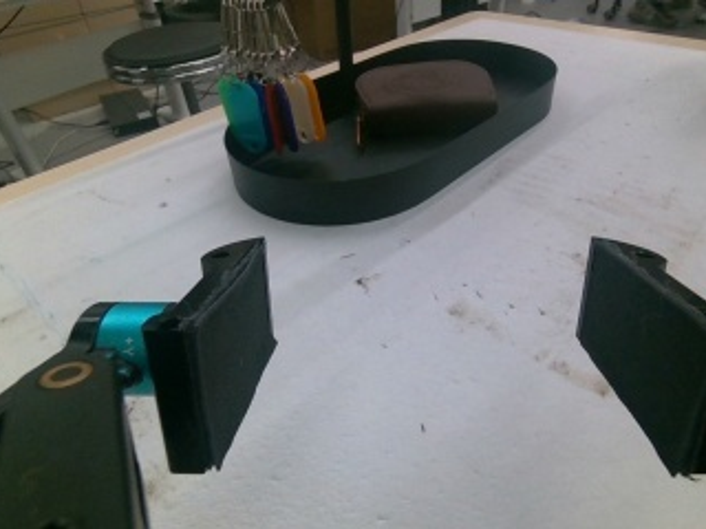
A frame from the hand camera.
What's the camera's distance to the brown leather pouch at column 424, row 91 (centimetres)? Number only.
36.1

Is pixel column 78, row 45 more distant from the camera than 70 cm? Answer yes or no.
Yes.

What's the 3D distance the brown leather pouch at column 424, row 91 to pixel column 78, row 45 (centimetres)? Number only.
162.2

which is deeper the black oval tray at column 413, row 166 or pixel column 316, row 135
pixel column 316, row 135

Are the camera and pixel column 135, row 208 separated by more than 70 cm? Answer yes or no.
No.

What's the as-the-crow-flies distance from pixel column 159, row 386 to the black oval tray at column 413, row 166 (centimetres)? Number only.
22.3

